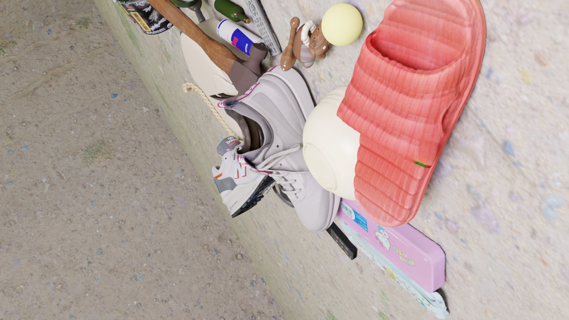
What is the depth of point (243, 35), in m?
0.64
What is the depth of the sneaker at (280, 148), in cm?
59.5
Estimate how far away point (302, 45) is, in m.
0.46
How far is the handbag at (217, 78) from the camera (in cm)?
77.7
